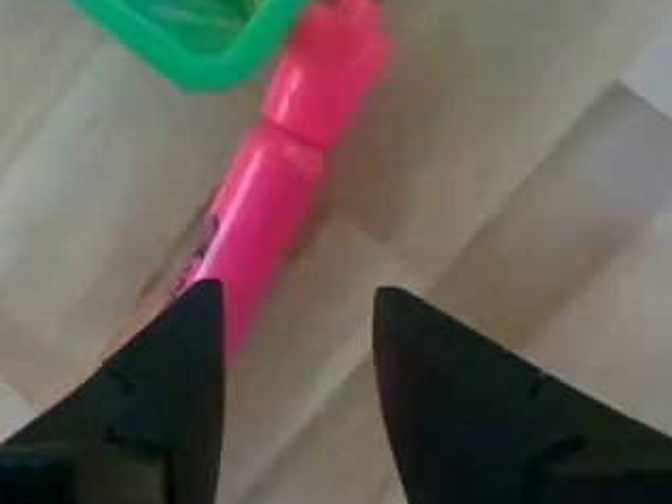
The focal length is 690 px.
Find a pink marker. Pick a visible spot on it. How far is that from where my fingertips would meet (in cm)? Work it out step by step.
Where the fingertips would meet: pixel (307, 314), depth ≈ 11.0 cm
Pink marker: pixel (287, 162), depth ≈ 12.2 cm
Ahead = object depth − fingertip depth = 12.2 − 11.0 = 1.2 cm
Right of the fingertips ≈ -0.2 cm
Down from the fingertips ≈ -2.5 cm
Total distance = √(ahead² + right² + down²) = √(1.2² + (-0.2)² + (-2.5)²) = 2.8 cm
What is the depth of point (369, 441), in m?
0.14
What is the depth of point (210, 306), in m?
0.09
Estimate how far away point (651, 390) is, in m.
0.12
